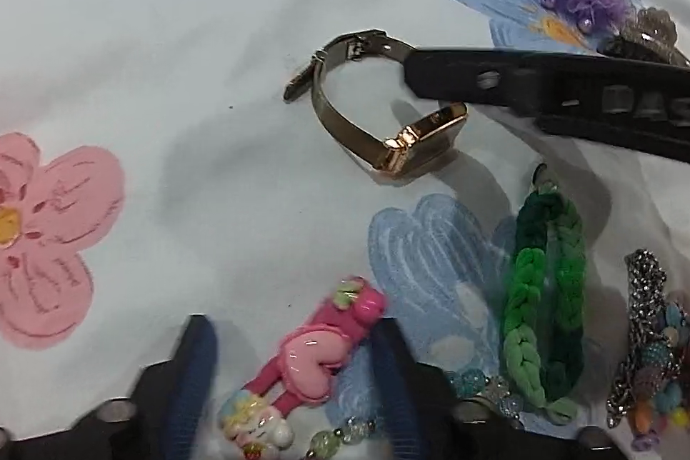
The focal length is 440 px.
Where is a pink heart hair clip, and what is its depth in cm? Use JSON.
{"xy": [306, 358], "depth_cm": 11.6}
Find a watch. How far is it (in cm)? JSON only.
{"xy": [426, 138], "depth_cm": 14.7}
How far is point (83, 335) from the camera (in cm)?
11.6
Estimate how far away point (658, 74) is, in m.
0.06
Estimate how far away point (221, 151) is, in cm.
14.5
